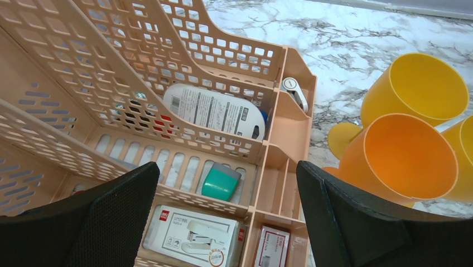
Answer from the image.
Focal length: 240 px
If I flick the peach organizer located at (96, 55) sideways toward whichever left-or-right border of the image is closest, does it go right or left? left
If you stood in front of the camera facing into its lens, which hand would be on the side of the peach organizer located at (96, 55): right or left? right
